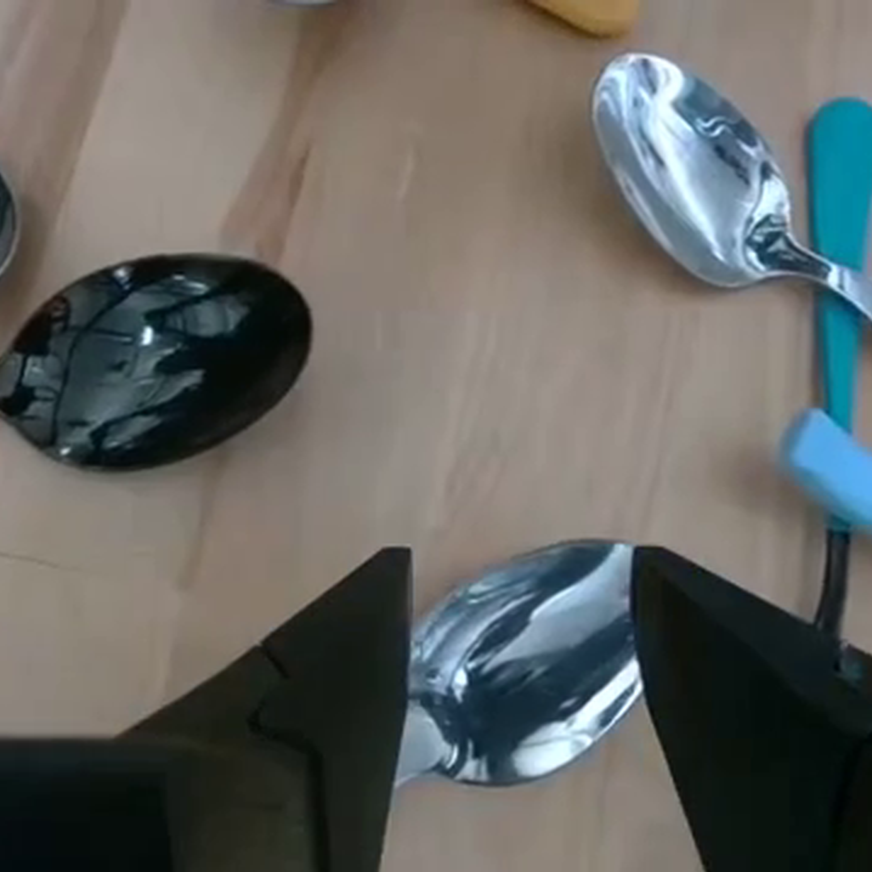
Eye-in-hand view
(1) In the image, which direction should the silver spoon located at (x=523, y=676) be nudged to increase its distance from the blue handle located at (x=853, y=484), right or left?
Solution: left
(2) A lid slides in horizontally and hides the silver spoon located at (x=523, y=676) only after hiding the blue handle located at (x=853, y=484). From which side of the image does it enter: left or right?
Solution: right
(3) A scanner reads this picture one horizontal line at a time, beginning with the bottom line. Which of the blue handle located at (x=853, y=484) or the silver spoon located at (x=523, y=676) does it reach first?
Solution: the silver spoon
